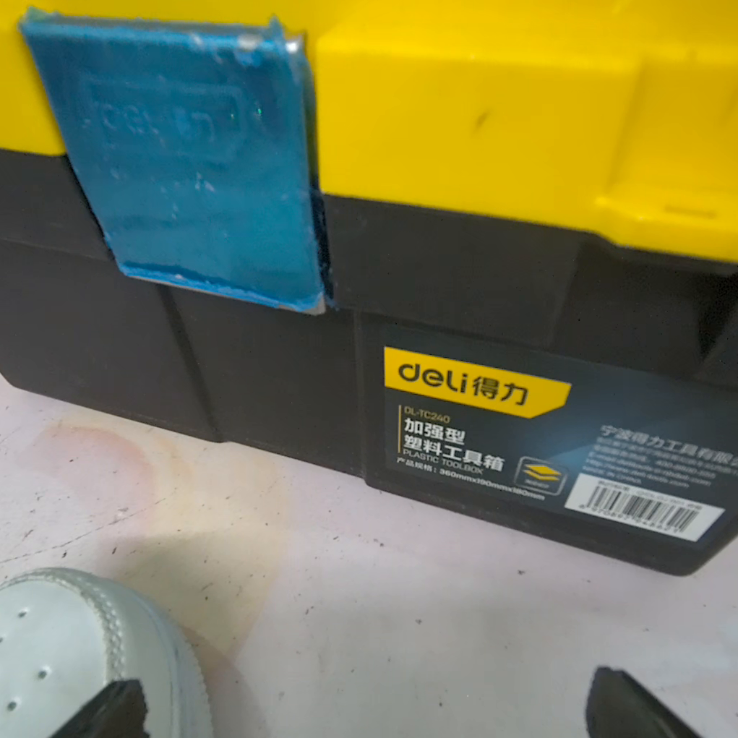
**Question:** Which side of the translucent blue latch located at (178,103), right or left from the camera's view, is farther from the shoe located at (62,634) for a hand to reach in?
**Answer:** Right

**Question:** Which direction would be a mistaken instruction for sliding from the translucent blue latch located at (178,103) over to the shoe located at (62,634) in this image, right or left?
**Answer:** Right

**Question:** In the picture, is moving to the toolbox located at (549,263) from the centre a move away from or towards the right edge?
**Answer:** Towards

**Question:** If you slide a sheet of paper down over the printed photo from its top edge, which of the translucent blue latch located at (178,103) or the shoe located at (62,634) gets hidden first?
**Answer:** The translucent blue latch

